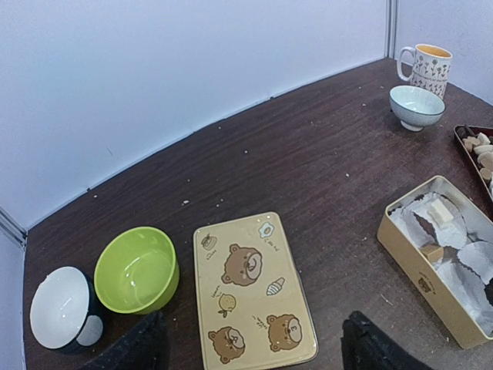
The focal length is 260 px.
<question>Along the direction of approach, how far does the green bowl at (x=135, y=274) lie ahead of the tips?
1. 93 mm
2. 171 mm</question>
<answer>2.</answer>
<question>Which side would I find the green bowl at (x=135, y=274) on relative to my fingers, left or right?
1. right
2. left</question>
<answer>2.</answer>
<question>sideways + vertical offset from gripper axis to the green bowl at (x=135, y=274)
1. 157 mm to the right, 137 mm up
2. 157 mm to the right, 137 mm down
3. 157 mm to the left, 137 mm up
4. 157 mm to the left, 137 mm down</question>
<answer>4.</answer>
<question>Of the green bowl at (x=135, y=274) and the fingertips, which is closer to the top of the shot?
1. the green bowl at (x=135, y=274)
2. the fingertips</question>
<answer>1.</answer>
